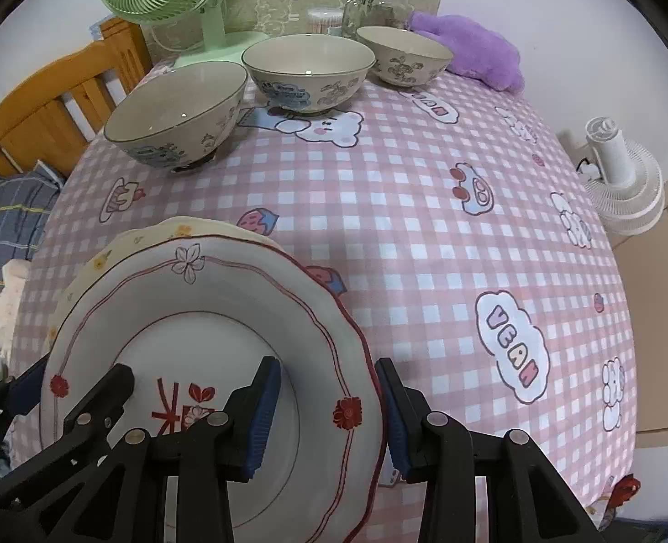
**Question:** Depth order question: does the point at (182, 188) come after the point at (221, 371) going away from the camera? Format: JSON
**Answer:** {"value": true}

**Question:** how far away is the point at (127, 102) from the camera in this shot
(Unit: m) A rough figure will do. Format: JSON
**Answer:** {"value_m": 0.17}

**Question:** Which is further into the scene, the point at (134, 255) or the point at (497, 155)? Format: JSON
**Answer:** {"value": "point at (497, 155)"}

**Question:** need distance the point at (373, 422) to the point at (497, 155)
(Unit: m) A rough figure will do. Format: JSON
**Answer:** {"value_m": 0.31}

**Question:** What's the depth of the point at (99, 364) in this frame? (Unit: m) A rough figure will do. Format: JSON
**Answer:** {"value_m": 0.11}

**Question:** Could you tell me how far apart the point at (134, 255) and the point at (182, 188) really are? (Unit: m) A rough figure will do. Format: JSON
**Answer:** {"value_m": 0.11}

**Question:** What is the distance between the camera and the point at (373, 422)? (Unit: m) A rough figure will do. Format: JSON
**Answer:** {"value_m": 0.09}

